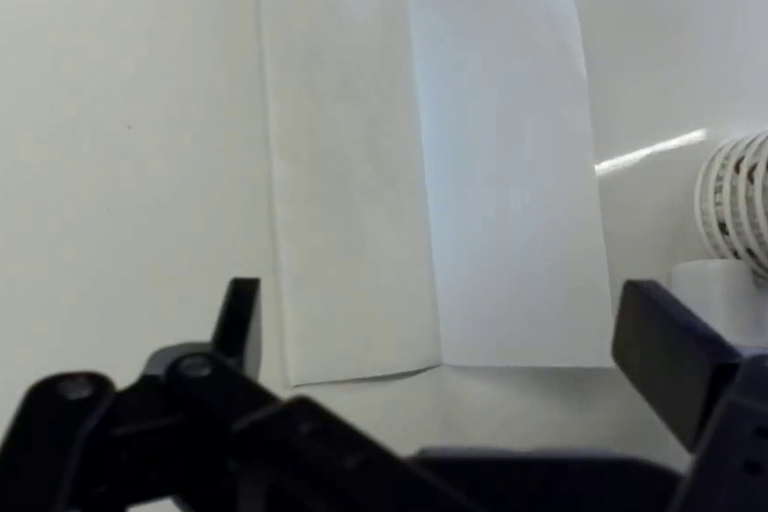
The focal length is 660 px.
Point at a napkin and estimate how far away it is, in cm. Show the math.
Pixel: (352, 172)
Edge pixels: (270, 144), (590, 121)
Size in pixels = √((590 − 270)² + (144 − 121)²) = 321 px
True size ≈ 15.1 cm
Distance from the camera = focal length × true size / size in pixels = 660 × 15.1 / 321 = 31.0 cm
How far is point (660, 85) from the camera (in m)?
0.378
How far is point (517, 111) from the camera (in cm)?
33.5
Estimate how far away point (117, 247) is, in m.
0.283
